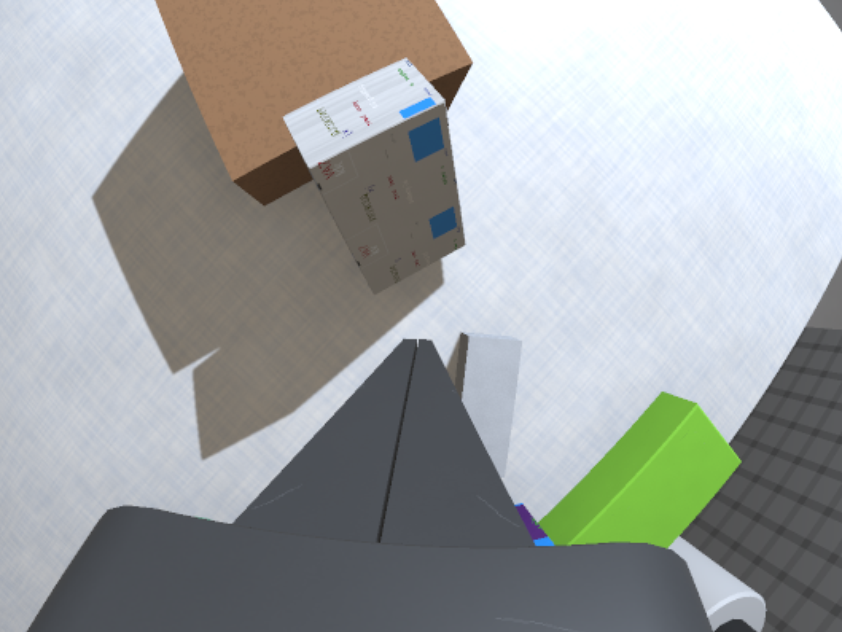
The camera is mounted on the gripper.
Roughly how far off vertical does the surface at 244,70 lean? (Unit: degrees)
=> 90°
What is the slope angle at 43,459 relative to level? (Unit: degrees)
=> 0°
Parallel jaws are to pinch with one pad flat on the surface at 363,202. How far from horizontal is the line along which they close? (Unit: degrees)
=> 31°
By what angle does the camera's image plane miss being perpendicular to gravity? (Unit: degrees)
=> 8°
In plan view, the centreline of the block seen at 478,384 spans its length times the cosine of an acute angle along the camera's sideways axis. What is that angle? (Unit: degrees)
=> 84°
